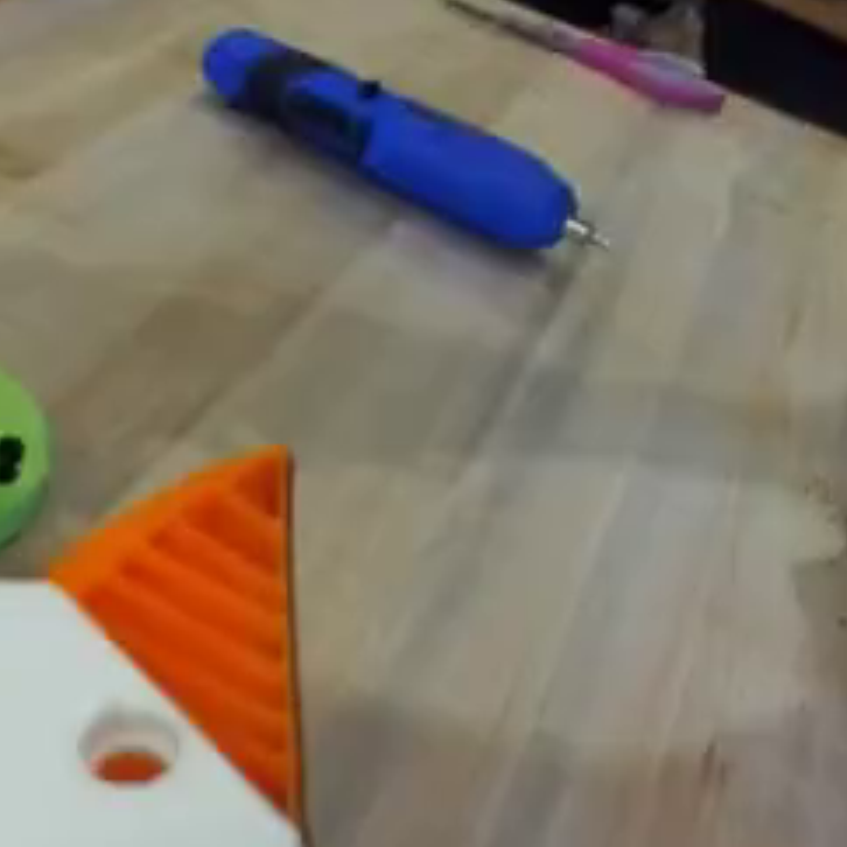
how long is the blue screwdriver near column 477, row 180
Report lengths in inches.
about 8.7 inches

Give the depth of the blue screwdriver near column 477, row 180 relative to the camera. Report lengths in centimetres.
about 60.3 centimetres

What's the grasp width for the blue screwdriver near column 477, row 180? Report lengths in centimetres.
about 4.2 centimetres

